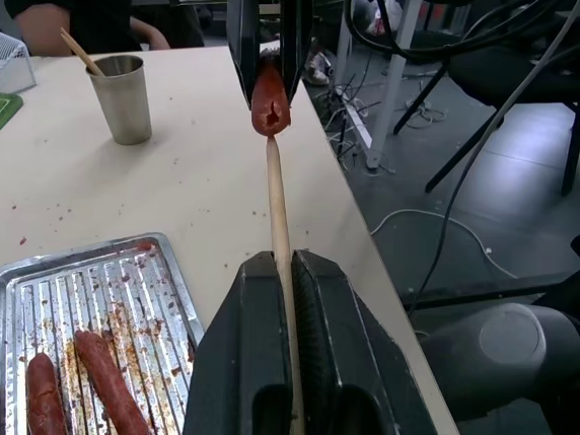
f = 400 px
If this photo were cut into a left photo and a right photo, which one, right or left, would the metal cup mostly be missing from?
Right.
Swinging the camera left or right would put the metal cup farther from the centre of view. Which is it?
Right.
